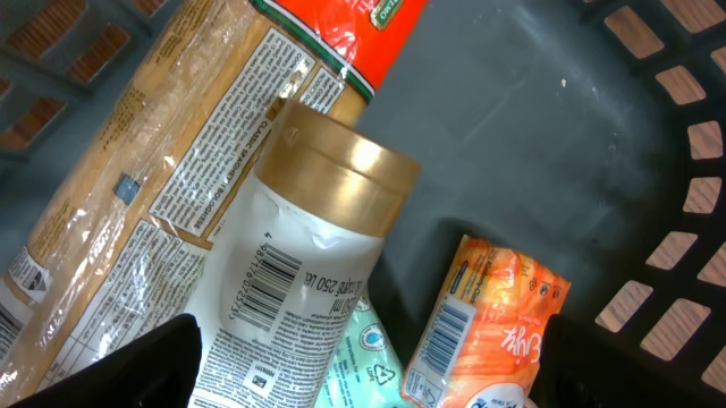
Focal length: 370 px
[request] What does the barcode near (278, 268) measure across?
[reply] around 10mm
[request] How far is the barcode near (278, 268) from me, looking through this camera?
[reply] around 108mm
